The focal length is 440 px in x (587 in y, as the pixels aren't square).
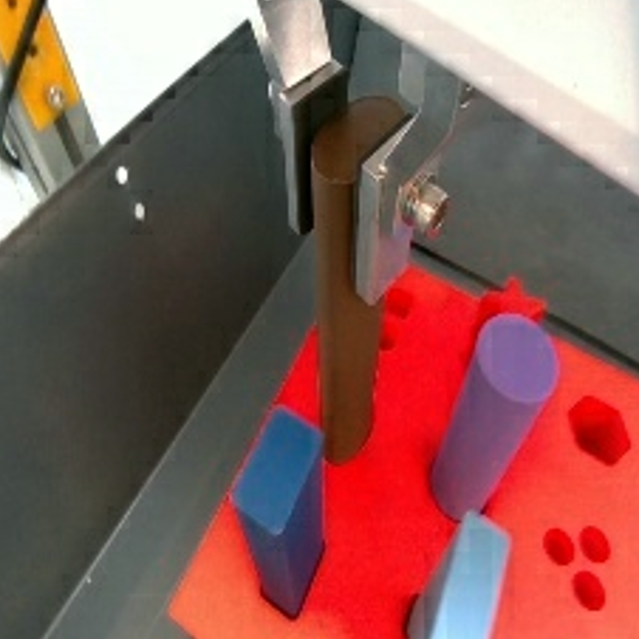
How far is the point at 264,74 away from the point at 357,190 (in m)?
0.243

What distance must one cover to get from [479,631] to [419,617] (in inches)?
2.07

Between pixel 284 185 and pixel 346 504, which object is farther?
pixel 284 185

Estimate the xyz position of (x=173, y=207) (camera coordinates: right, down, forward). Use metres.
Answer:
(-0.095, -0.055, 0.290)

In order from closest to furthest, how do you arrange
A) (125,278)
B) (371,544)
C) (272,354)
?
(371,544) < (125,278) < (272,354)

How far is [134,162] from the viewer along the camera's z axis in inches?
10.33

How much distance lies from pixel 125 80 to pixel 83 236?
11.40 inches

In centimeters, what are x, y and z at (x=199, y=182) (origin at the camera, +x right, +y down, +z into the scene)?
(-8.2, -7.0, 30.3)

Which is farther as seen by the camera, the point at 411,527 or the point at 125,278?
the point at 125,278

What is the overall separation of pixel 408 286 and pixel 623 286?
17.5cm

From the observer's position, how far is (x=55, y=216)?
0.232 meters

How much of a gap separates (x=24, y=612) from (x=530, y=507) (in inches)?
11.54

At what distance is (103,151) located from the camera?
0.814ft

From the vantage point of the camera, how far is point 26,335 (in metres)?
0.229

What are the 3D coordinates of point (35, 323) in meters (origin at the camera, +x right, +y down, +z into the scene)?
(-0.149, 0.002, 0.232)

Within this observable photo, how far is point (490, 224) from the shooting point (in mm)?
379

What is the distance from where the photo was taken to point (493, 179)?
374 millimetres

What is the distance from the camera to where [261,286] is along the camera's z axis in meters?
0.377

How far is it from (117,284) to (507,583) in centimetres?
25.5

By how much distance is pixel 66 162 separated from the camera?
0.934ft

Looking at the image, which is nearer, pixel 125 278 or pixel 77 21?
pixel 125 278

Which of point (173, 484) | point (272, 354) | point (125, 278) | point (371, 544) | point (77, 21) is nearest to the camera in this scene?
point (371, 544)

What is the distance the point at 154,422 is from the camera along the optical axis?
30.6cm
